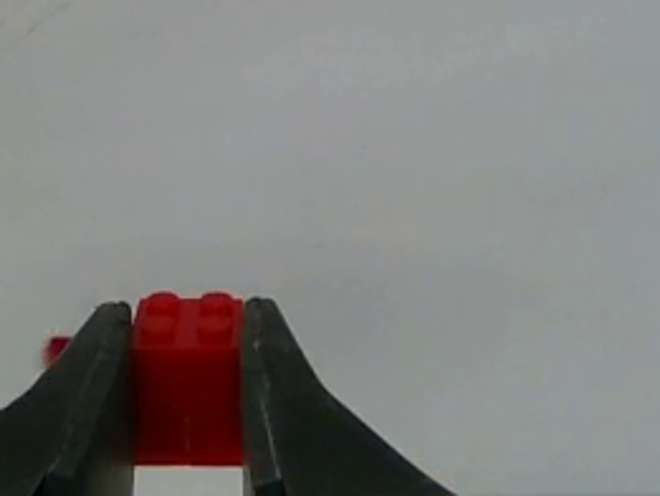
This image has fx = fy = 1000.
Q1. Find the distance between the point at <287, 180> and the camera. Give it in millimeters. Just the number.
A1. 563

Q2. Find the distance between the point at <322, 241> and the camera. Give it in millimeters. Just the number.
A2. 536

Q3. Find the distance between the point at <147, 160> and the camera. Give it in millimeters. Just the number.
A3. 618

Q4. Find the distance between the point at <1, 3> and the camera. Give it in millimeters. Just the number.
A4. 758

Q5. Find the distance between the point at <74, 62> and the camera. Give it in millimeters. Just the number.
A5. 687

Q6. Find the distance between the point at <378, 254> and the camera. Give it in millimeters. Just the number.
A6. 518

